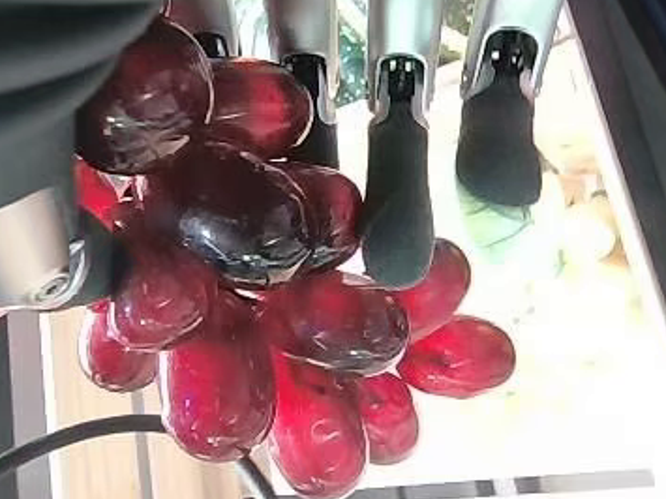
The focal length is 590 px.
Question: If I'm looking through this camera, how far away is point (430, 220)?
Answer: 4.6 in

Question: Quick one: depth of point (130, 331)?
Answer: 3.9 in

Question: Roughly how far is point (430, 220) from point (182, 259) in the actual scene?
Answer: 1.9 in

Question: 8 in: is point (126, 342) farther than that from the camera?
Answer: no

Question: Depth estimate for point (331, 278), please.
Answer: 4.4 in

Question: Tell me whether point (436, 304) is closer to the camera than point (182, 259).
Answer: no

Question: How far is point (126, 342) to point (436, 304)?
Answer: 2.6 in

